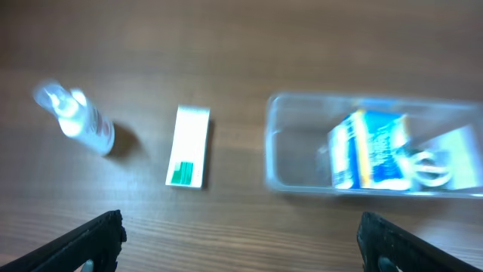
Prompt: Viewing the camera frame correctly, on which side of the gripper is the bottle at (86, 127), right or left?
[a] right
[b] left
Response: [b] left

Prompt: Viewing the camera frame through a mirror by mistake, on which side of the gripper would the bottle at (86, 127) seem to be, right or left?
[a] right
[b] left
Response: [a] right

